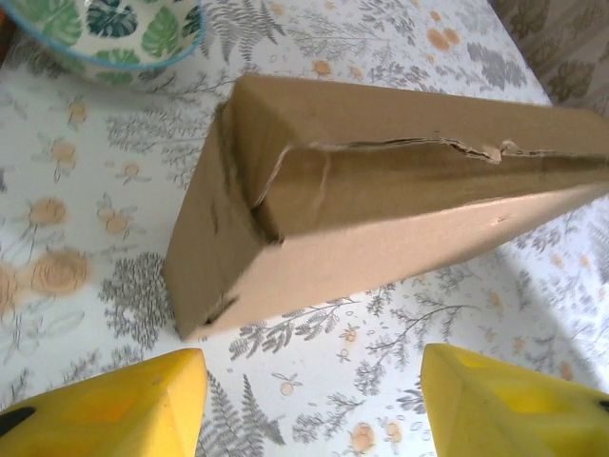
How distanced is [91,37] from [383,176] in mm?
264

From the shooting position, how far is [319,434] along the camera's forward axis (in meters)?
0.24

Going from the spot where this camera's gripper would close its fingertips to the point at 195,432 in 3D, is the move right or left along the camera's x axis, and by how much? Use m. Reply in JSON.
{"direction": "left", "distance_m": 0.029}

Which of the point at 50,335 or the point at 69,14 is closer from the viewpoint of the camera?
the point at 50,335

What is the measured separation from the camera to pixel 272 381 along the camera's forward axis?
0.806ft

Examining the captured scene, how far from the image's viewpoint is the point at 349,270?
7.59 inches

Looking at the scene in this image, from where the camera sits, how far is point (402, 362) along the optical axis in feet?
0.97

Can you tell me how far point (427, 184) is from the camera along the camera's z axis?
0.472 ft

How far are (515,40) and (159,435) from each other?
842 mm

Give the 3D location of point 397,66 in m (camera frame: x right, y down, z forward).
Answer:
(0.110, -0.200, 0.452)

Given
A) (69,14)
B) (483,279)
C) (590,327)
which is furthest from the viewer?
(590,327)

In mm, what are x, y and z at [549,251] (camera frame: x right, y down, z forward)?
(290, 27, 441)

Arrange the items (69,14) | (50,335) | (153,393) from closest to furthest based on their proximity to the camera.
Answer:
1. (153,393)
2. (50,335)
3. (69,14)

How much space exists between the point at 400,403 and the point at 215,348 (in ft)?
0.48

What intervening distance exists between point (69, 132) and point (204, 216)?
166 mm

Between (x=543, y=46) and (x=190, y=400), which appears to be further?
(x=543, y=46)

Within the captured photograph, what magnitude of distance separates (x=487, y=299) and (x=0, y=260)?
15.28 inches

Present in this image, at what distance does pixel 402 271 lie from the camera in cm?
27.4

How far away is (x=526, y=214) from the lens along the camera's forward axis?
221 millimetres

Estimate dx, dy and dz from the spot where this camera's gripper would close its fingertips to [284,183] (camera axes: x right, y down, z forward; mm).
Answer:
(-9, -48, 20)

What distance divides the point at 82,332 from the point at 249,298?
113 millimetres

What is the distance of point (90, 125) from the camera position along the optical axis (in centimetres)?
25.8

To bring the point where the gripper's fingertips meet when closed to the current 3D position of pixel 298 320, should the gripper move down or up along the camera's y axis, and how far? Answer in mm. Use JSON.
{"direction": "down", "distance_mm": 32}

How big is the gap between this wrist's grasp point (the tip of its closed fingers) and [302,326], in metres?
0.18

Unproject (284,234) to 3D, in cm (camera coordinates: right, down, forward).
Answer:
(-0.7, 0.2, 10.9)

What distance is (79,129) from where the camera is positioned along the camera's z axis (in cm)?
25.4
